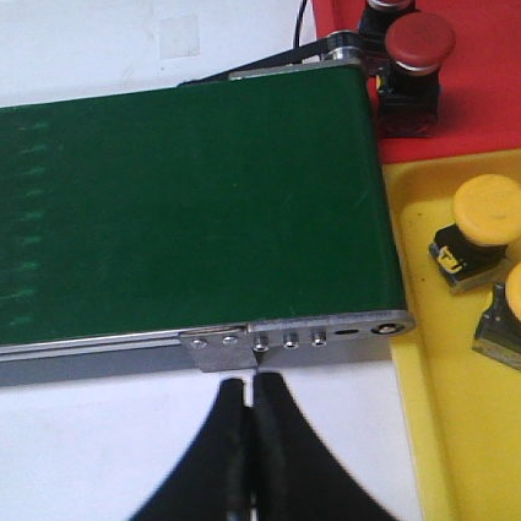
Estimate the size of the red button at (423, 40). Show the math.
True span ≈ 3.7 cm
Edge pixels: (386, 40), (455, 40)
Span in pixels = 455 − 386 = 69 px
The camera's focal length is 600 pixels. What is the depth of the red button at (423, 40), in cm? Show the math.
Depth = focal length × true span / span in pixels = 600 × 3.7 / 69 = 32.2 cm
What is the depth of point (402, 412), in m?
0.308
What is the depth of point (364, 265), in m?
0.295
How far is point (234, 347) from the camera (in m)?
0.308
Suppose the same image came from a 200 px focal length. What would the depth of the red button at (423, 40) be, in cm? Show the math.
Depth = focal length × true span / span in pixels = 200 × 3.7 / 69 = 10.7 cm
